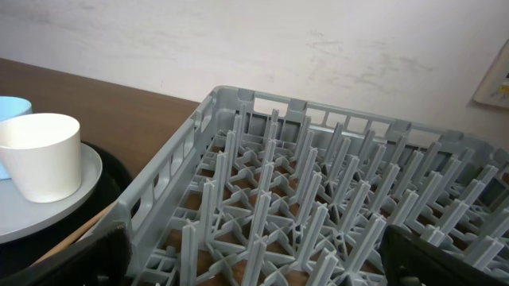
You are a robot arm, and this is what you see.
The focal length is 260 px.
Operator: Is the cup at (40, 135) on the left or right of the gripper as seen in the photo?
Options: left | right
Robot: left
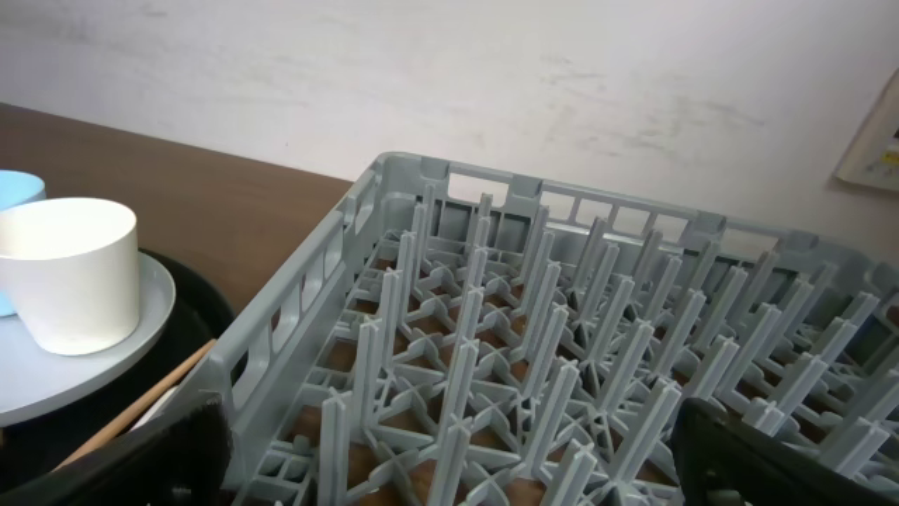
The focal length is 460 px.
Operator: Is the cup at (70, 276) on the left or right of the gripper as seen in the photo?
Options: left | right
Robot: left
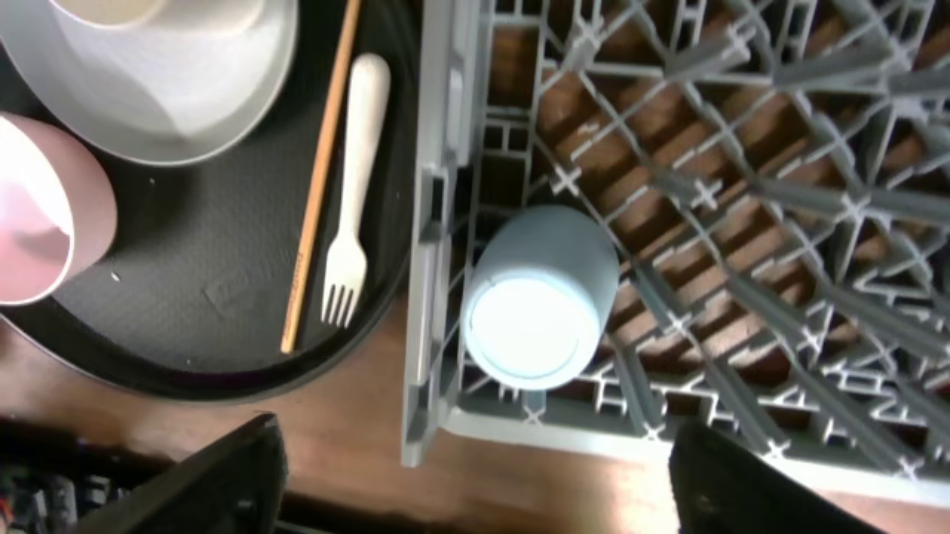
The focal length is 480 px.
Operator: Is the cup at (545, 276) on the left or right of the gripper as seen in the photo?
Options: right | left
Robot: right
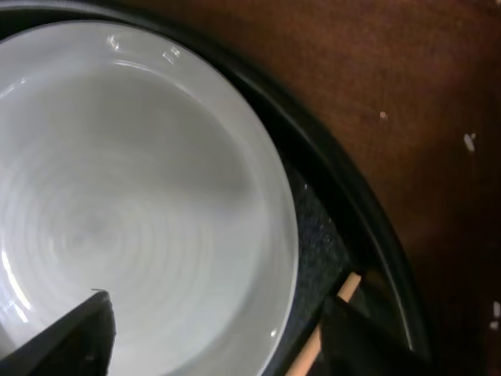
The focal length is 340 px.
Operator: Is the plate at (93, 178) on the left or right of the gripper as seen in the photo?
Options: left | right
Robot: left
